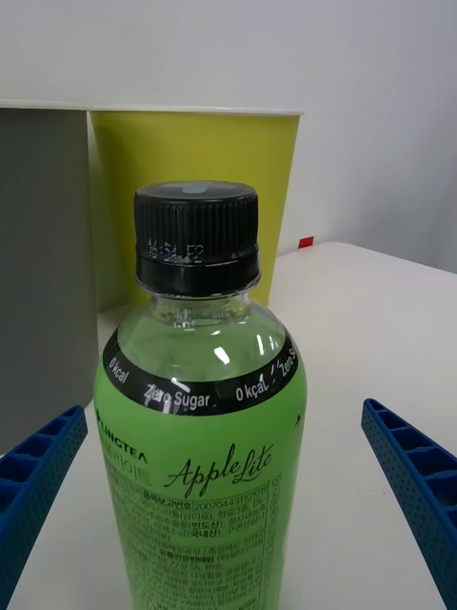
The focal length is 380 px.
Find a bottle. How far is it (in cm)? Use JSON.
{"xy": [201, 429], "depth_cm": 8.5}
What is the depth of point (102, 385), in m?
0.098
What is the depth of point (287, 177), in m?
0.351
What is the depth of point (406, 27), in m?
0.636
